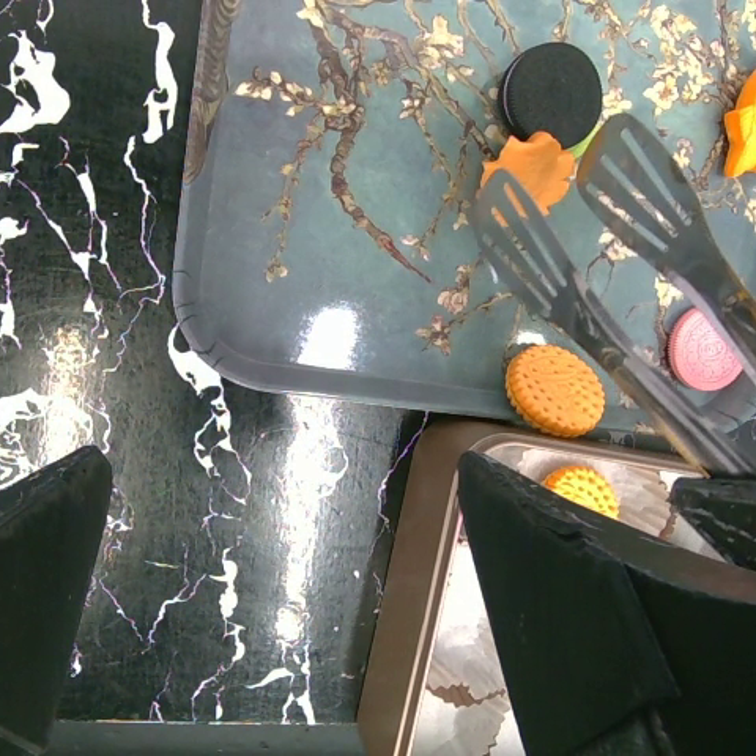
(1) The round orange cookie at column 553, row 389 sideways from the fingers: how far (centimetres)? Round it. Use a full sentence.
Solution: Taken left-right from the claw, the round orange cookie at column 553, row 389 is located 12 cm to the right.
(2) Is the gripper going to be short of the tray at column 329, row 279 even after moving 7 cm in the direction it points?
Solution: Yes
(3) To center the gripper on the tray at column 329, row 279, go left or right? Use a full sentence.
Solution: Horizontally, the tray at column 329, row 279 is offset from the gripper to the right.
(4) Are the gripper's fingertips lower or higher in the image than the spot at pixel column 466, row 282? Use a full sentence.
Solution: The gripper's fingertips are lower in the image.
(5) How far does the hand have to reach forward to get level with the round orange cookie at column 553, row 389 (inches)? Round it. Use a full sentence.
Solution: For the fingertips to be even with the round orange cookie at column 553, row 389, the arm must advance 4 in.
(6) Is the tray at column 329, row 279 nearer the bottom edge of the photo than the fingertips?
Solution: No.
